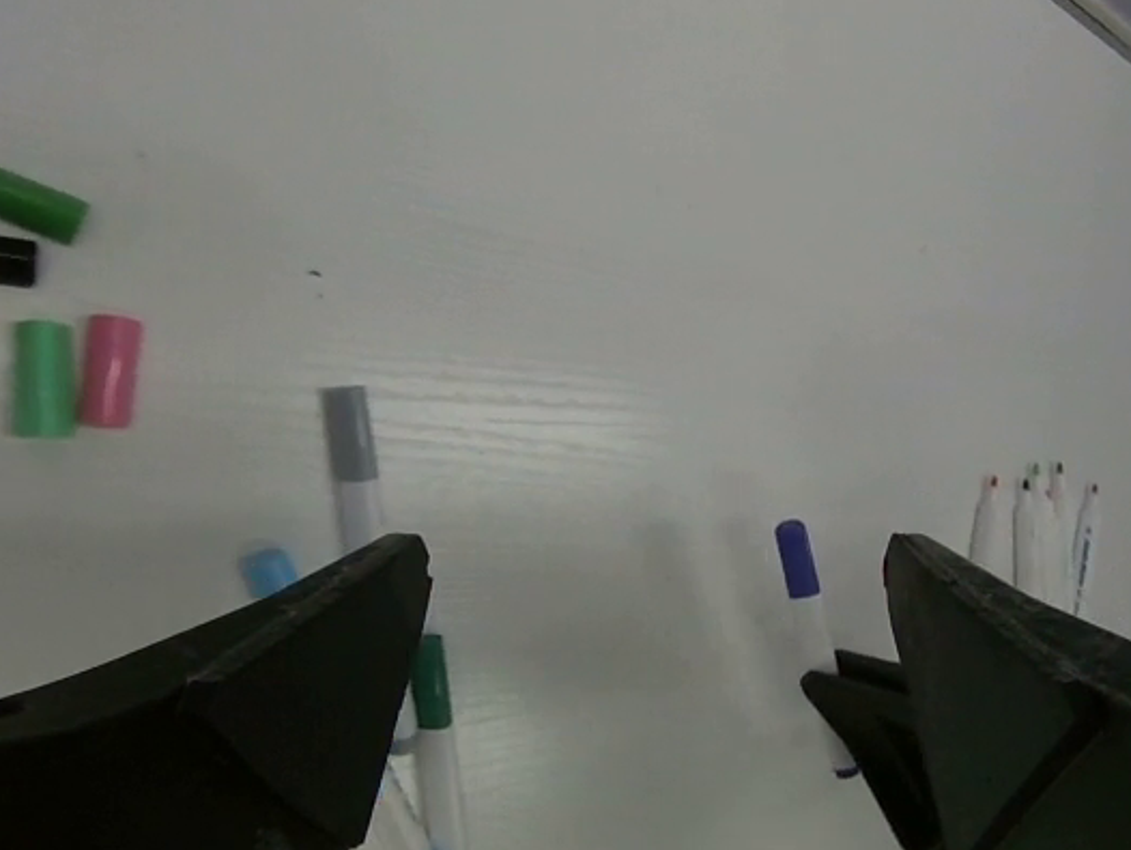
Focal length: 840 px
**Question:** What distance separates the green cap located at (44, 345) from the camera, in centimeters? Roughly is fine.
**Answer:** Depth: 21 cm.

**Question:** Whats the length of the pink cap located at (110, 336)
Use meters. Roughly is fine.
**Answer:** I'd say 0.03 m.

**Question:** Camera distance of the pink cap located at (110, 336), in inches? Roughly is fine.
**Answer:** 9 in from the camera.

